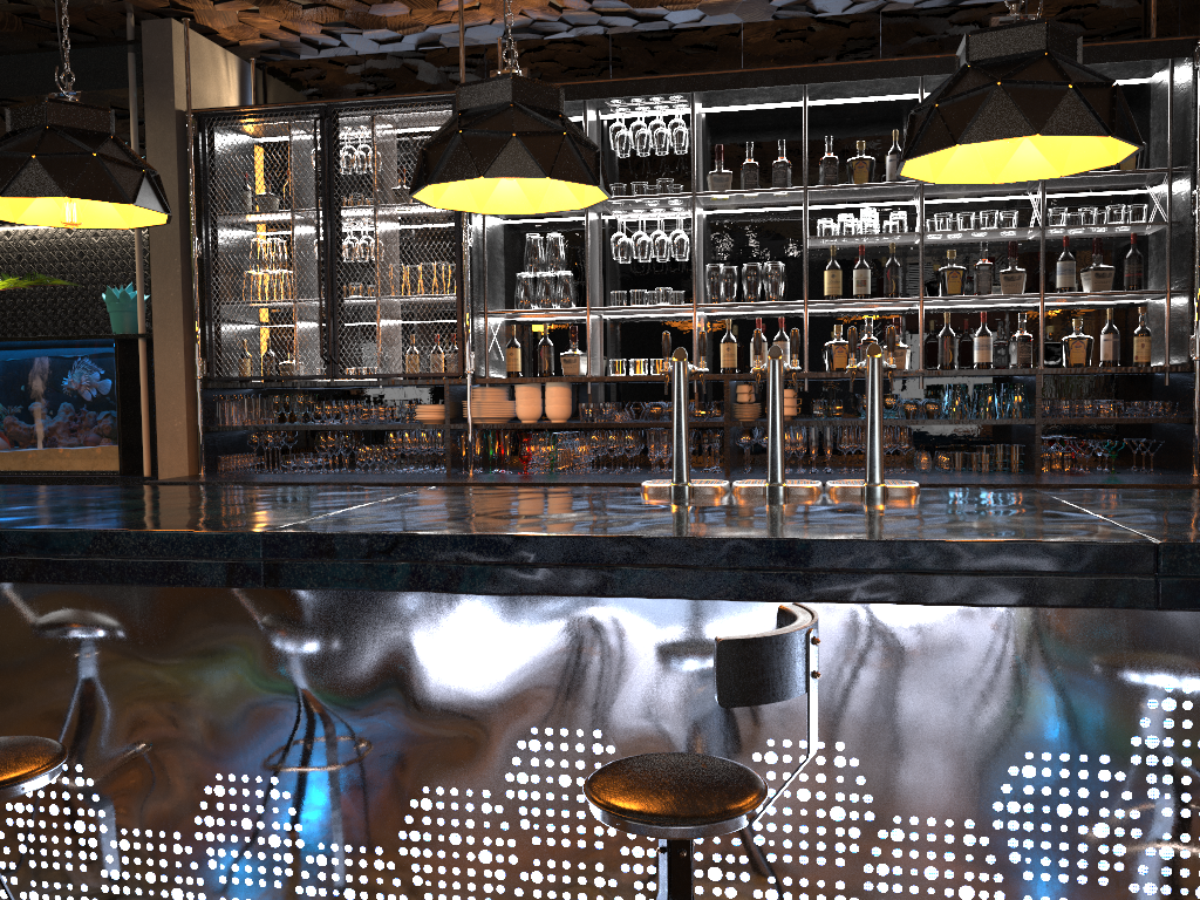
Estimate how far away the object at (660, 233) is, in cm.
546.2
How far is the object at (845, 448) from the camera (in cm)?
547.8
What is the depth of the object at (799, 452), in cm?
529.5
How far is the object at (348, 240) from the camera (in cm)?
596.3
